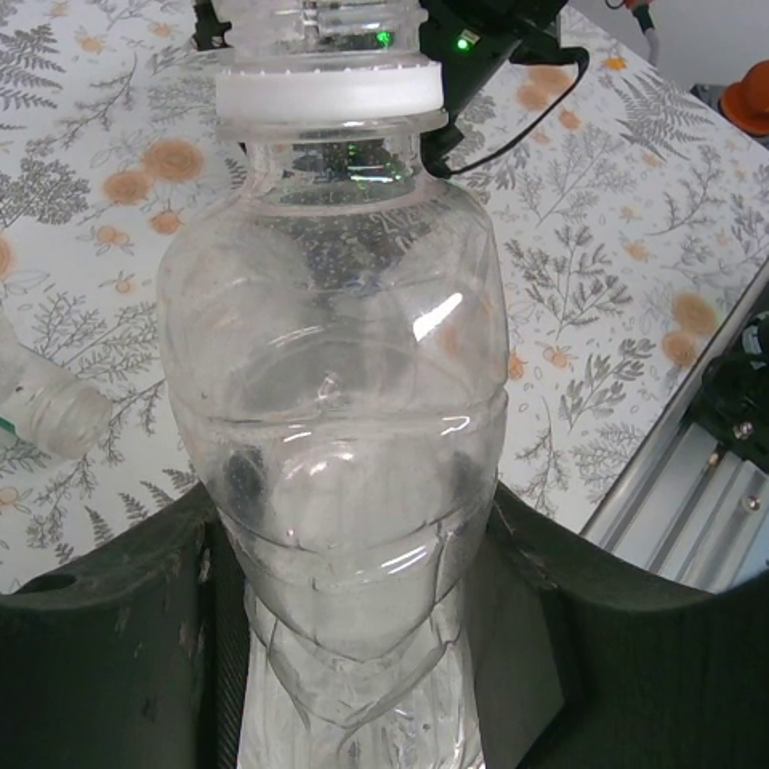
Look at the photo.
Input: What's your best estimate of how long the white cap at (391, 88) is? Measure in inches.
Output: About 1.2 inches, I think.
